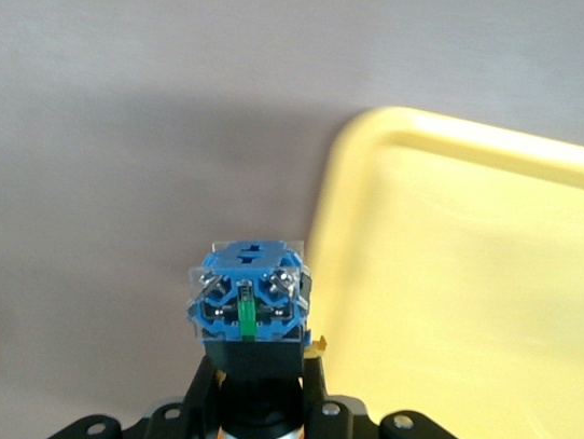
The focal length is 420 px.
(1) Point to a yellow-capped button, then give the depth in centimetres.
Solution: yellow-capped button not visible
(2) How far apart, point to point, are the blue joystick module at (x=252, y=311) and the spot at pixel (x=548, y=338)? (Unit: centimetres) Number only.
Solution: 26.0
